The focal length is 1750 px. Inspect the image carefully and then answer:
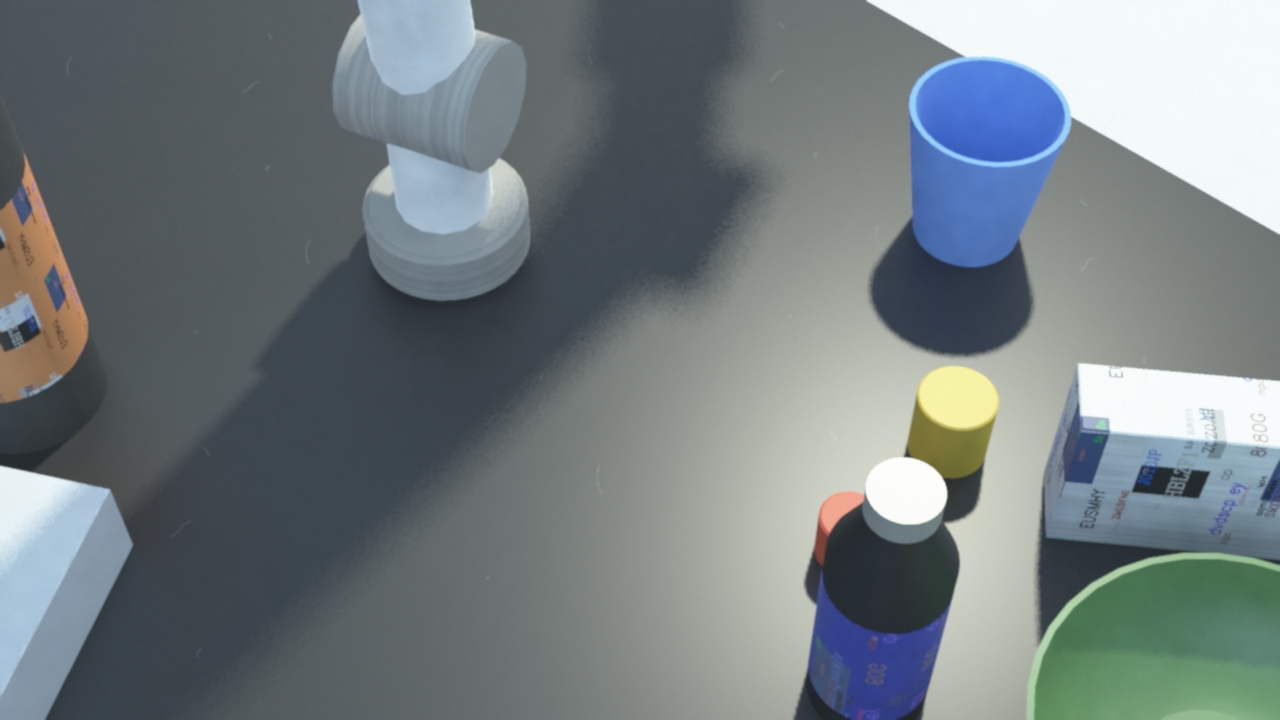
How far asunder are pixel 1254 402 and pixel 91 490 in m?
0.511

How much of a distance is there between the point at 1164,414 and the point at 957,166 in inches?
6.74

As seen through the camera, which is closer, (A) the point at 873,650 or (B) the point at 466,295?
(A) the point at 873,650

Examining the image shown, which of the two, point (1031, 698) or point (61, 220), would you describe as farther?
point (61, 220)

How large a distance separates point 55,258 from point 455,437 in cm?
20.3

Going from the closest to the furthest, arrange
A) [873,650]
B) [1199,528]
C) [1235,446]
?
[873,650], [1235,446], [1199,528]

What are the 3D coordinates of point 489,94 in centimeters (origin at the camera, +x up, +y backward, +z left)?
(12.5, -82.3, 7.1)

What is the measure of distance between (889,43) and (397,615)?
466mm

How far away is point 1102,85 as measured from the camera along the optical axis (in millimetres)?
1920

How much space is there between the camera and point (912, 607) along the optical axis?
670 mm

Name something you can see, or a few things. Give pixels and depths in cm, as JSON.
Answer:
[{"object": "cup", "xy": [987, 128], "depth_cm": 92.3}]

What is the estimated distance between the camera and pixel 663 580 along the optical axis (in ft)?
2.628

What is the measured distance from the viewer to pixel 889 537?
25.67 inches

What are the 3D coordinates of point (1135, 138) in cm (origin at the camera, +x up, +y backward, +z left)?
(23.6, -186.8, -52.9)

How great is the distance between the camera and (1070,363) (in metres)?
0.881

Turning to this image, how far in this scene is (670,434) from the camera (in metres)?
0.853

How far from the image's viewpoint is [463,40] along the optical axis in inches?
31.57

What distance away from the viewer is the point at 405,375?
876 millimetres
